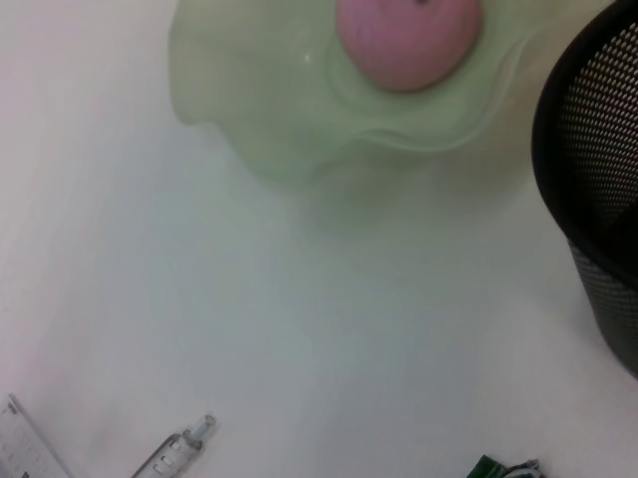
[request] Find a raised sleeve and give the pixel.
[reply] not visible
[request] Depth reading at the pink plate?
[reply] no pink plate in this image
[request] Is point [145, 76] nearer the camera than point [484, 405], or is it the reverse?
[reply] point [484, 405]
[request] distance from point [562, 82] to point [169, 303]?
[reply] 226 millimetres
